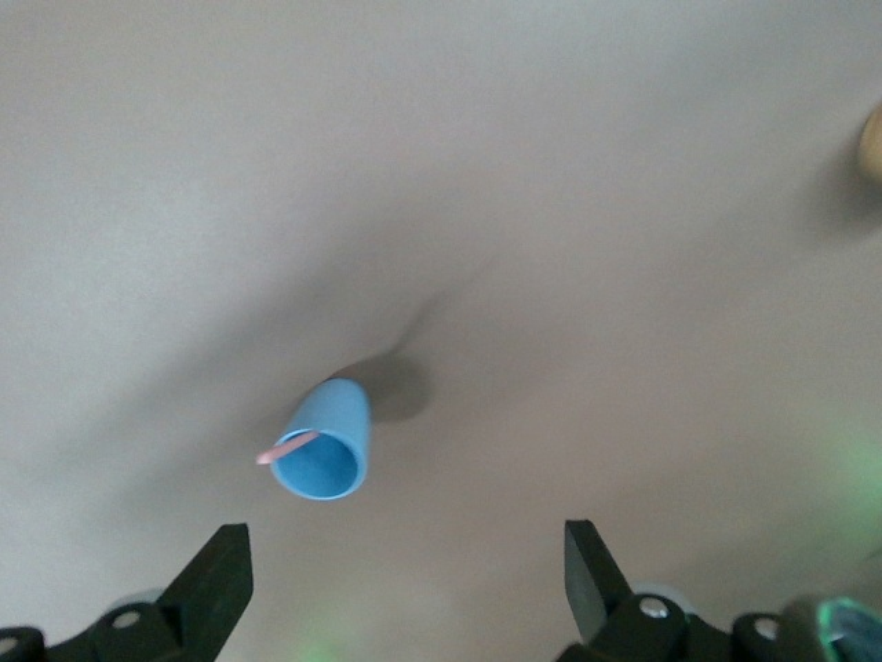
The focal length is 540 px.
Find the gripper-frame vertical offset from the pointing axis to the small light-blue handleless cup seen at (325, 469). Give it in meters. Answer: Down 0.103 m
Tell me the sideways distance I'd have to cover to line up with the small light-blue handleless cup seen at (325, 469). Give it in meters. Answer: Left 0.095 m
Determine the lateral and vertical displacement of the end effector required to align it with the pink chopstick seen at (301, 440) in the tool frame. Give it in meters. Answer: Left 0.105 m / down 0.061 m
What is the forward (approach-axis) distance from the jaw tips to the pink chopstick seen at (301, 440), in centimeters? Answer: 27.4 cm
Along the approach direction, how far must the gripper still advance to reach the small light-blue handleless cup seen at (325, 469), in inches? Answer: 12.5 in
